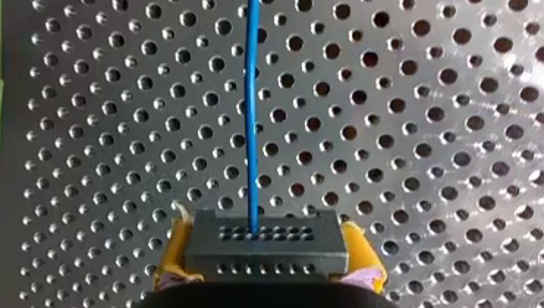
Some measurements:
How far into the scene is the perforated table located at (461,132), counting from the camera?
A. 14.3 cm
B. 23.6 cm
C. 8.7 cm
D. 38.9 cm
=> B
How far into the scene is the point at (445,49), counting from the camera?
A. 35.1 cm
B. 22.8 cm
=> B
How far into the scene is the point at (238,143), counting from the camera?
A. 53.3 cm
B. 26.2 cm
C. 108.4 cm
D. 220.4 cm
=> B
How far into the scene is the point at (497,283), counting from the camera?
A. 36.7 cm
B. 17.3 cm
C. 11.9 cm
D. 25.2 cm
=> D
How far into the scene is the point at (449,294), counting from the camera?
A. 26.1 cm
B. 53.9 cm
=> A
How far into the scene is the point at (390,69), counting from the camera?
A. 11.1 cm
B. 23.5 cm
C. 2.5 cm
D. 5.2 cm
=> B
